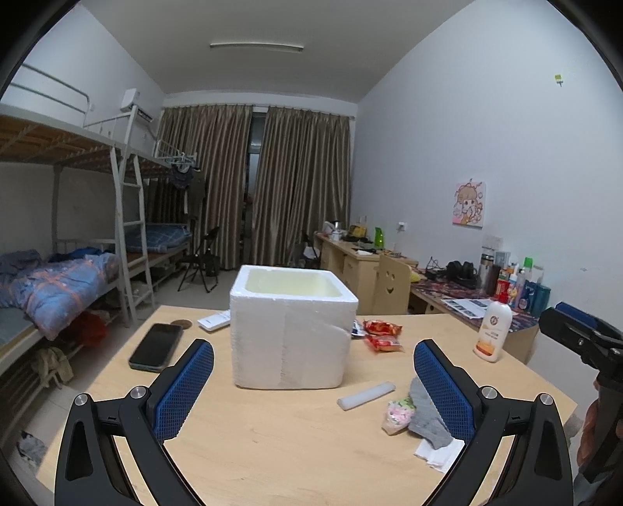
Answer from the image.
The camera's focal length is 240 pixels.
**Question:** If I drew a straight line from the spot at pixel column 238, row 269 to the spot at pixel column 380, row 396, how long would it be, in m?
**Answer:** 3.7 m

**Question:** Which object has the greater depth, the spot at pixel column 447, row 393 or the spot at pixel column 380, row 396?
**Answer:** the spot at pixel column 380, row 396

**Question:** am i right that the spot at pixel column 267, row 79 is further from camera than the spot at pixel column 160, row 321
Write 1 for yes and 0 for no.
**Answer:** 1

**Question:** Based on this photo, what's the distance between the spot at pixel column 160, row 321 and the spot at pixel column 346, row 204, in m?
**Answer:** 3.6 m

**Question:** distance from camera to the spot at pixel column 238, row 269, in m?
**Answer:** 3.8 m

